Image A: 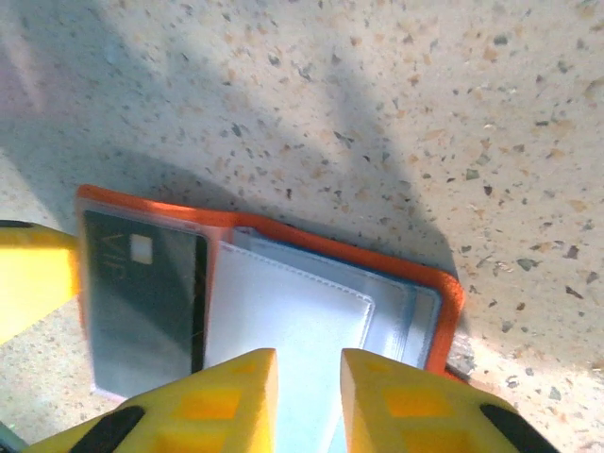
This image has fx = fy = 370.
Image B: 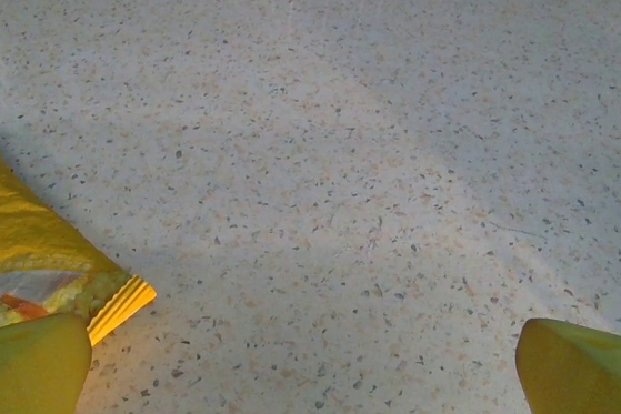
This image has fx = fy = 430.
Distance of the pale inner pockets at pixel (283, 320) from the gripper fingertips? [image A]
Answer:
It's 29 millimeters.
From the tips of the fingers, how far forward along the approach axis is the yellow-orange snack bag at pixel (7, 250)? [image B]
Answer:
57 millimeters.
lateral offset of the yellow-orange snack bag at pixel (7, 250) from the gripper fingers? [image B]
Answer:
My estimate is 106 millimeters left.
